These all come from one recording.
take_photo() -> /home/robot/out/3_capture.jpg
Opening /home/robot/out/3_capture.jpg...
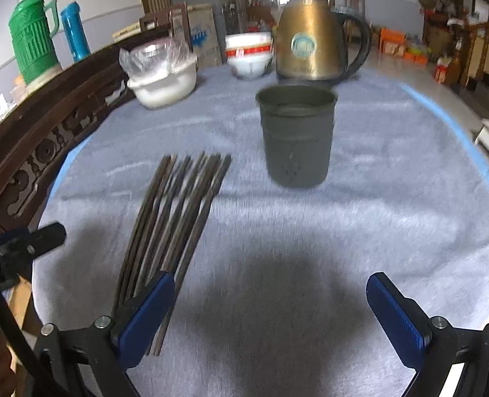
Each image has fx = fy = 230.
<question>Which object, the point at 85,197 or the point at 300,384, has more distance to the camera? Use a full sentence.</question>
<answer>Of the pair the point at 85,197 and the point at 300,384, the one farther out is the point at 85,197.</answer>
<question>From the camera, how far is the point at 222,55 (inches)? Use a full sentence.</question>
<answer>From the viewpoint of this photo, the point at 222,55 is 94.5 inches away.</answer>
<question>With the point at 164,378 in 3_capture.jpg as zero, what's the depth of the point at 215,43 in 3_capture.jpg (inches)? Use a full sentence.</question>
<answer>The camera's distance to the point at 215,43 in 3_capture.jpg is greater than its distance to the point at 164,378 in 3_capture.jpg by 78.2 inches.</answer>
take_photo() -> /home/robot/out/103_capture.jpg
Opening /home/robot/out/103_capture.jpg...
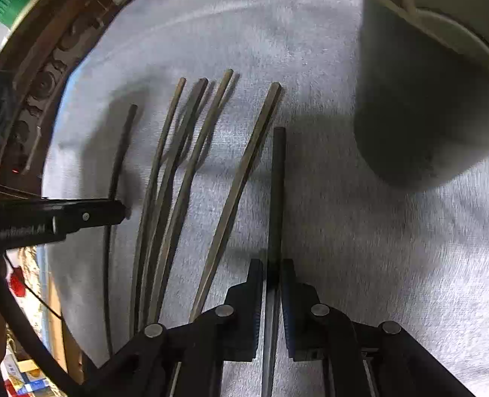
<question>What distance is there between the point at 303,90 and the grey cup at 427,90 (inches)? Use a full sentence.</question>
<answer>As the crow flies, the point at 303,90 to the grey cup at 427,90 is 4.3 inches.</answer>
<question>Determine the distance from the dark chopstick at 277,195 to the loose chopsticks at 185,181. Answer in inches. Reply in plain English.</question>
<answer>Straight-line distance, the dark chopstick at 277,195 to the loose chopsticks at 185,181: 2.5 inches.</answer>
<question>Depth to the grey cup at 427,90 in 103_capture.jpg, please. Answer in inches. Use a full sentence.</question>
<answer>By my estimate, the grey cup at 427,90 in 103_capture.jpg is 1.6 inches from the camera.</answer>
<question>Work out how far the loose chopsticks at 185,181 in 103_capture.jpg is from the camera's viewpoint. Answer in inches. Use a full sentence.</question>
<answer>The camera sees the loose chopsticks at 185,181 in 103_capture.jpg at a depth of 6.1 inches.</answer>
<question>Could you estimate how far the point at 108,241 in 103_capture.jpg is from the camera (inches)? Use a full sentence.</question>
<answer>Seen from the camera, the point at 108,241 in 103_capture.jpg lies at a depth of 7.1 inches.</answer>
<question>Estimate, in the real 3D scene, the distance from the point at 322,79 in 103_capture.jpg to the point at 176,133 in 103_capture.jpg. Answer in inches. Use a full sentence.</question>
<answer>The estimated distance from the point at 176,133 in 103_capture.jpg to the point at 322,79 in 103_capture.jpg is 4.5 inches.</answer>
